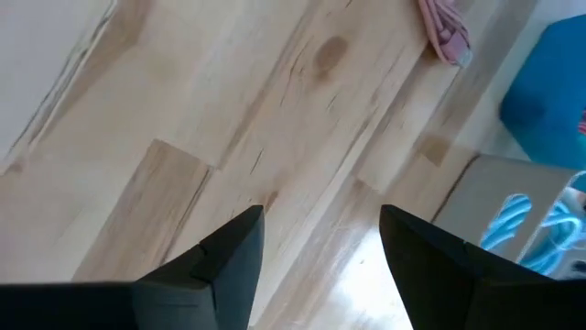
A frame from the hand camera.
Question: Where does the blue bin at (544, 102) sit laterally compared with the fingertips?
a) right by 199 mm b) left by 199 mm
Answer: a) right by 199 mm

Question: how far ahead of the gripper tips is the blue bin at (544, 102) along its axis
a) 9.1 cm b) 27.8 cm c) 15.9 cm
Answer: c) 15.9 cm

